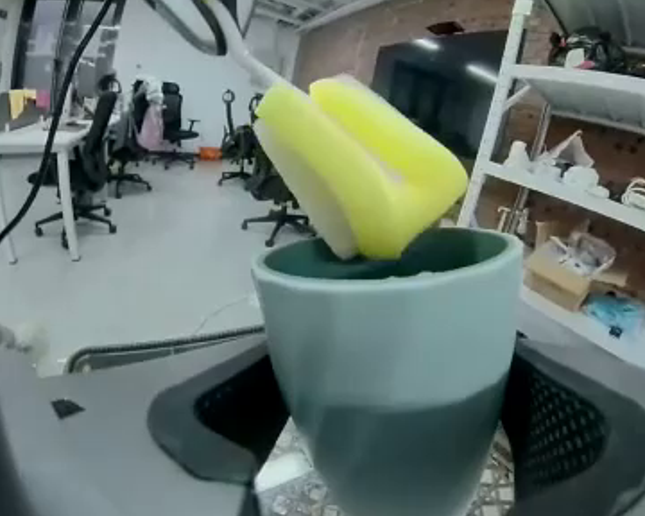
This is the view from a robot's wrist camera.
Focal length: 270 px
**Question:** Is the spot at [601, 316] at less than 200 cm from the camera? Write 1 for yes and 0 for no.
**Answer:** 1

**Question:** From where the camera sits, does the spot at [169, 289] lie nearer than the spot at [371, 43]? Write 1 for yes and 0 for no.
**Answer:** 1

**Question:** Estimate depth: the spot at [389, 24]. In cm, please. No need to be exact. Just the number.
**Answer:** 202

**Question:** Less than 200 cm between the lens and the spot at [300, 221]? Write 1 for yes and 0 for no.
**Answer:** 0

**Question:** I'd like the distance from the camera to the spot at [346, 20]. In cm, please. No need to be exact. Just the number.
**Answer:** 268

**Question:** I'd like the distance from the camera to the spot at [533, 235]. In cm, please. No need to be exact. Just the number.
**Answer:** 126

